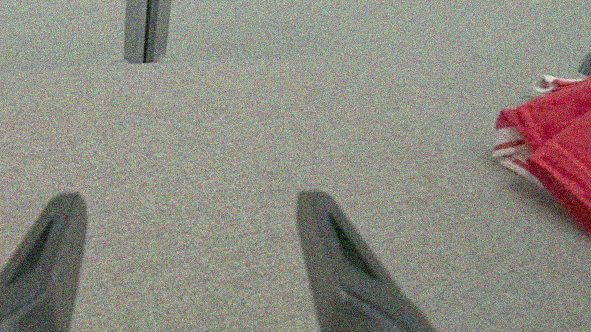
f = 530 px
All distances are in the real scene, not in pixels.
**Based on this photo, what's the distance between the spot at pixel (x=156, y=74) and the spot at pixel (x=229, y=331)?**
around 239 millimeters

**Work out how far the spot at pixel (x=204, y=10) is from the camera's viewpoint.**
around 704 millimeters

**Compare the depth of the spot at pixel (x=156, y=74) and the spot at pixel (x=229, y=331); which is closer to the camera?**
the spot at pixel (x=229, y=331)

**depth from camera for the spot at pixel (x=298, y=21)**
around 791 millimeters

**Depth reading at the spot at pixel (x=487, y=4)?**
around 968 millimeters

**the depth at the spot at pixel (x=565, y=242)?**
around 317 millimeters

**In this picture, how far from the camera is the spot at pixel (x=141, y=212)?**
around 253 millimeters

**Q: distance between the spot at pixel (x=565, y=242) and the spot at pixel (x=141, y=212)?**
around 226 millimeters

